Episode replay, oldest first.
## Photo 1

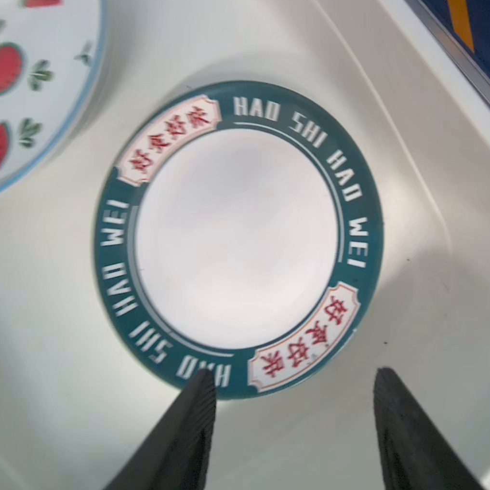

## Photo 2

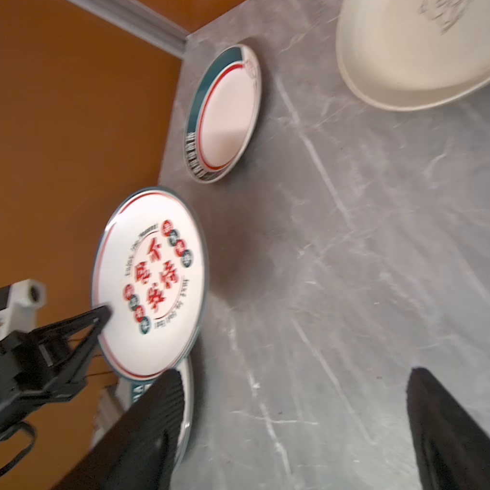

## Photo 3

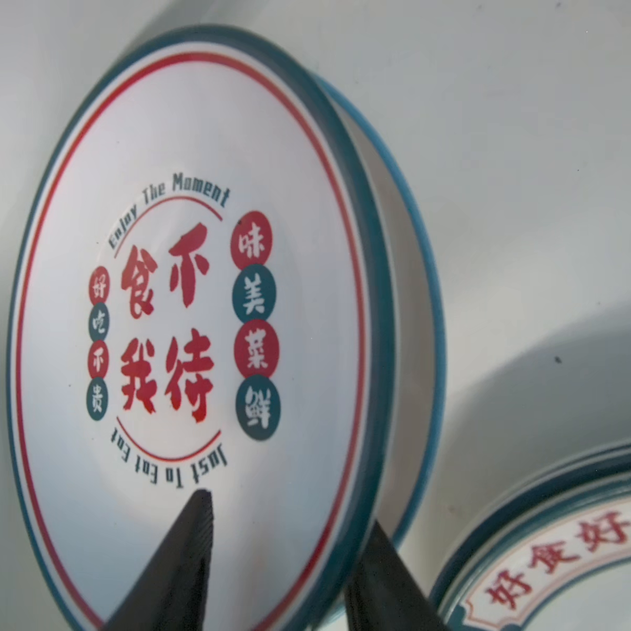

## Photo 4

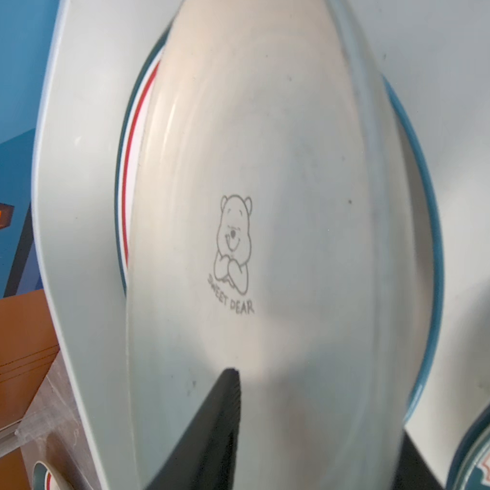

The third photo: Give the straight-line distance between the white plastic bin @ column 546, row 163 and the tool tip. 133 millimeters from the fingertips.
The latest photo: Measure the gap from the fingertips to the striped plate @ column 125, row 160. My estimate: 169 millimeters.
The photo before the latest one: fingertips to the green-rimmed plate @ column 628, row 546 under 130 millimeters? yes
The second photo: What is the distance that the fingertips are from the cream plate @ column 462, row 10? 299 millimeters.
